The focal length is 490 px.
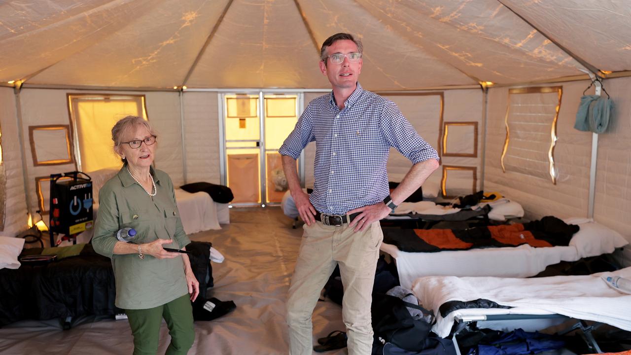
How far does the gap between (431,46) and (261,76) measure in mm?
2657

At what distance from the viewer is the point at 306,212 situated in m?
2.40

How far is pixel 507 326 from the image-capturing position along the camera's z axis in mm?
3170

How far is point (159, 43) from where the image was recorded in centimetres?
503

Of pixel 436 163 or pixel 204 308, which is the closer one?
pixel 436 163

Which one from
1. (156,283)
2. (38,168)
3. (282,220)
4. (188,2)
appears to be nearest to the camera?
(156,283)

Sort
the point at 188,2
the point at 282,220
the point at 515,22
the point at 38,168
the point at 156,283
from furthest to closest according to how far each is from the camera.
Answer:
the point at 282,220 > the point at 38,168 > the point at 188,2 > the point at 515,22 > the point at 156,283

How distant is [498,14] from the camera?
335cm

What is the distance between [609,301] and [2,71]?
504cm

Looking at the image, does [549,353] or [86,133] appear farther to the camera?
[86,133]

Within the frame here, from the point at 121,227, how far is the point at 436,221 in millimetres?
3713

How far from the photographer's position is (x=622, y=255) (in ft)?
13.1

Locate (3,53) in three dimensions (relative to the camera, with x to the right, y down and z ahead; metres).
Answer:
(-2.36, -0.93, 3.71)

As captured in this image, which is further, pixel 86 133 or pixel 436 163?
pixel 86 133

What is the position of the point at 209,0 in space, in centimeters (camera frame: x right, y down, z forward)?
(-92, -153, 424)

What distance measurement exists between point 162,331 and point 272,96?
15.2 ft

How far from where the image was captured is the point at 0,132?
4.79 m

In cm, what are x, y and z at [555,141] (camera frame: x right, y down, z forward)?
(235, -35, 480)

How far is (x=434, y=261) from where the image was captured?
3.83 meters

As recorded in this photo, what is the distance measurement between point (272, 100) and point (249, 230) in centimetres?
222

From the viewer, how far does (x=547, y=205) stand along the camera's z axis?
500 centimetres

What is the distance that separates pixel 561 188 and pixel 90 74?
5122 mm

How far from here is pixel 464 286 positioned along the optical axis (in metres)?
3.07
